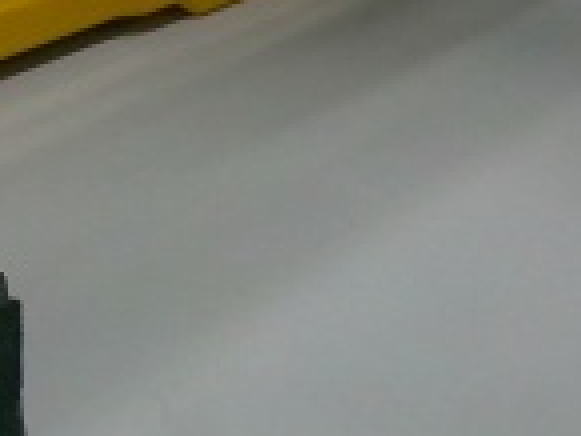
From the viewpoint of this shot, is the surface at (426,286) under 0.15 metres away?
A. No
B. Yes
A.
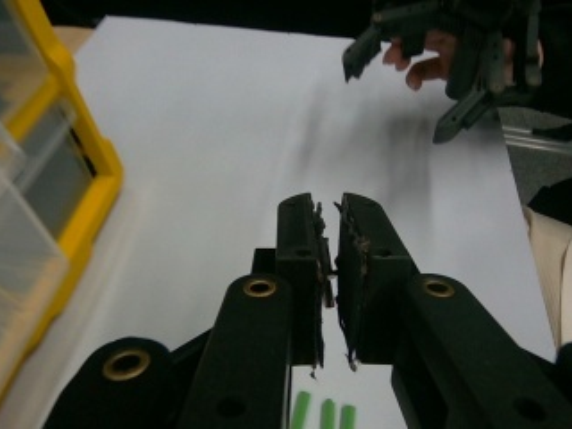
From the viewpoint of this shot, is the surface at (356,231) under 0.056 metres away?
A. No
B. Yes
A.
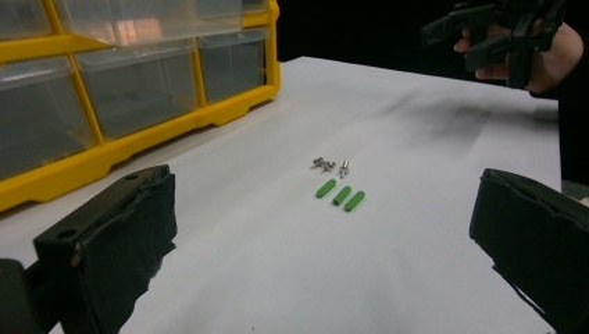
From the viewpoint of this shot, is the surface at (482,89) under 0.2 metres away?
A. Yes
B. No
B.
